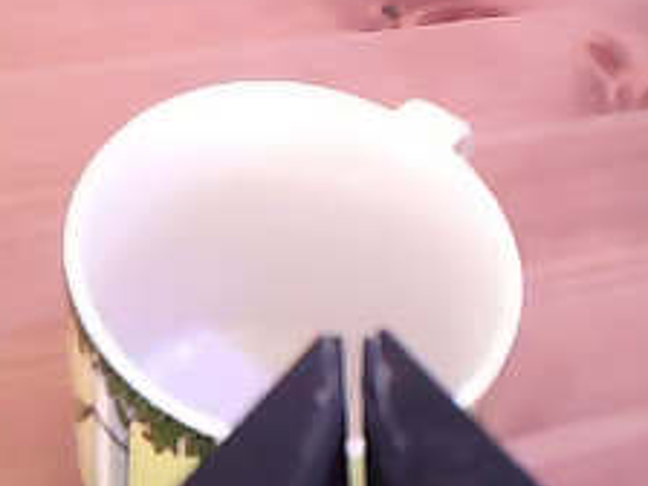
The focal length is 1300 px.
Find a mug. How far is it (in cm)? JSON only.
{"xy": [261, 218], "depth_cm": 27.2}
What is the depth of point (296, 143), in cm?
26.3
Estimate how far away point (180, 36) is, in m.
0.387
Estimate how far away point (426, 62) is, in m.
0.394
